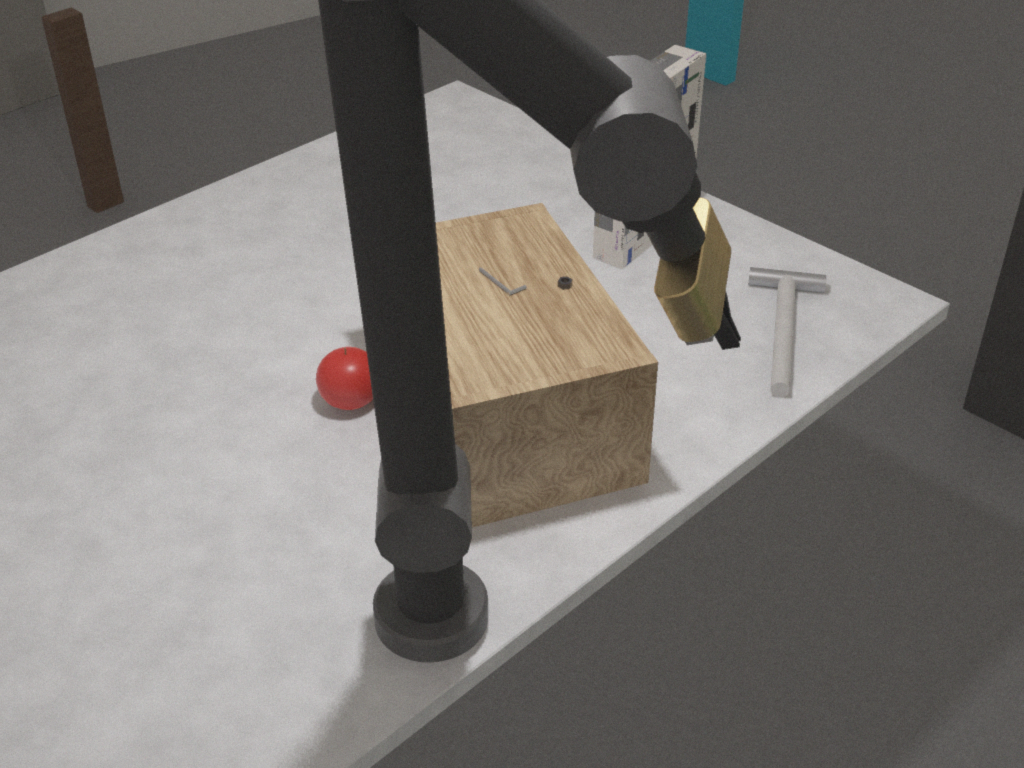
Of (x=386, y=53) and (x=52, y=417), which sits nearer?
(x=386, y=53)

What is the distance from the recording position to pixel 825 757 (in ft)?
7.145

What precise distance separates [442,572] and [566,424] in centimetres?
24.9

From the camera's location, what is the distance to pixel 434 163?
2.180 m

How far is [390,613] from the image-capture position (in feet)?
4.413

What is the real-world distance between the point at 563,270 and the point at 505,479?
28.6 centimetres

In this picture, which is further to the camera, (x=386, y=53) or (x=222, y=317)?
(x=222, y=317)

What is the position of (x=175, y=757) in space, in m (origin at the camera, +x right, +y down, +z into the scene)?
(-0.329, 0.365, 1.248)

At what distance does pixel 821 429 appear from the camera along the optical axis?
2851 millimetres

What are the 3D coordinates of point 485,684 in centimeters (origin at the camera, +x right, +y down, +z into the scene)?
(-4.8, 54.2, 230.3)

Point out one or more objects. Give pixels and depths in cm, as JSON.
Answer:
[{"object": "hammer", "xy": [784, 316], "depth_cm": 177.9}]

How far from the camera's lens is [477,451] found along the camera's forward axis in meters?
1.424

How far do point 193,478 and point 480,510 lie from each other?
0.364 meters

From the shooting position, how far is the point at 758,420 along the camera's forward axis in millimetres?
1643

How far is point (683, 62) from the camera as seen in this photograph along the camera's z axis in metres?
1.853

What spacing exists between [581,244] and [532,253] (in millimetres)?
373

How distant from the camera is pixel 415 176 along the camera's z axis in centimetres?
101.7

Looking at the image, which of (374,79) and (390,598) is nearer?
(374,79)
